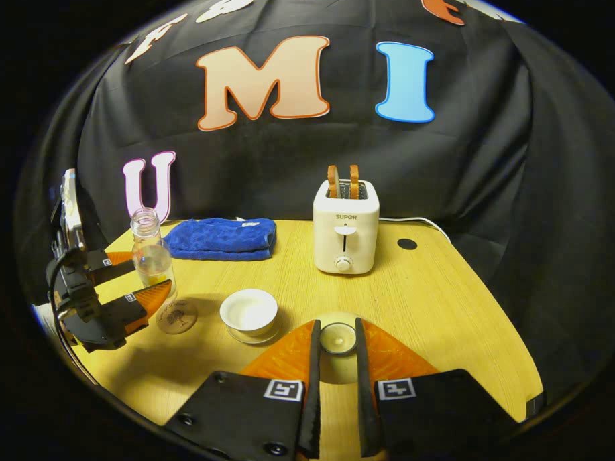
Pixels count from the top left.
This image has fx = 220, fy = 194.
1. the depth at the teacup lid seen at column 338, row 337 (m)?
0.124 m
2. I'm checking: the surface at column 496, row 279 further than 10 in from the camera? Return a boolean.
true
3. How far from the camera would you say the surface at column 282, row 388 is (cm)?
6.3 cm
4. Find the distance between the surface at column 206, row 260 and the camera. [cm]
50.4 cm
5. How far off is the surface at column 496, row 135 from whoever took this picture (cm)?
39.7 cm
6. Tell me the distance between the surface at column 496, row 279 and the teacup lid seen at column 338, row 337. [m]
0.813 m
